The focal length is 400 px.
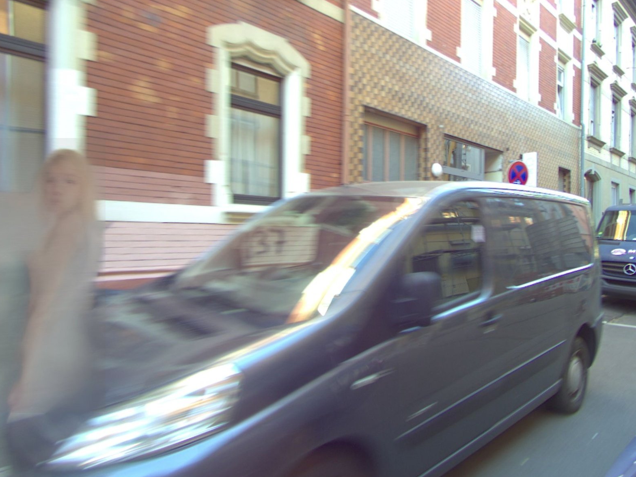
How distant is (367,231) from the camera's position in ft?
6.71

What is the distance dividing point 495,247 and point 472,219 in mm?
236

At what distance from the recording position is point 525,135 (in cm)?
1151

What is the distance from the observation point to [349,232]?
2.10 m

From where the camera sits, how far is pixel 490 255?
2.49 metres

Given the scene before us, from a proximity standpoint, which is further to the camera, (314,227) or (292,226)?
(292,226)

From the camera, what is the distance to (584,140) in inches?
571

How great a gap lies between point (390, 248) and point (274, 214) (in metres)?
0.99

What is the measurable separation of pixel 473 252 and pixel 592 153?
16203 mm

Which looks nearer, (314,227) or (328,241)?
(328,241)

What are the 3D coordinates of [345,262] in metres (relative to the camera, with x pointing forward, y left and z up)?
(3.65, -0.25, -0.21)

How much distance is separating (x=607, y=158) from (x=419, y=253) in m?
17.9

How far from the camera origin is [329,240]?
209 centimetres

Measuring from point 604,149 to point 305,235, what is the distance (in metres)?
18.6

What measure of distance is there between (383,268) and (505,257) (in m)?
0.94

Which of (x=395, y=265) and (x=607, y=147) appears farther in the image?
(x=607, y=147)

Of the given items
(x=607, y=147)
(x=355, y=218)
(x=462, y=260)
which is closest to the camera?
(x=355, y=218)

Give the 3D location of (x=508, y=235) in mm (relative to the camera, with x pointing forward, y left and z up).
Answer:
(2624, -1254, 21)

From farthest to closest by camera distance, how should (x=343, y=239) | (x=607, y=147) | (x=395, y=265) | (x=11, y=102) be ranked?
(x=607, y=147) > (x=11, y=102) > (x=395, y=265) > (x=343, y=239)

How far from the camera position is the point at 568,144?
44.8 feet

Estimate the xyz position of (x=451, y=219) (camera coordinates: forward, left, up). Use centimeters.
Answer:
(288, -96, 14)

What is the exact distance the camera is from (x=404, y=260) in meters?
3.06

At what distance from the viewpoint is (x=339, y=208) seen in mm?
2390
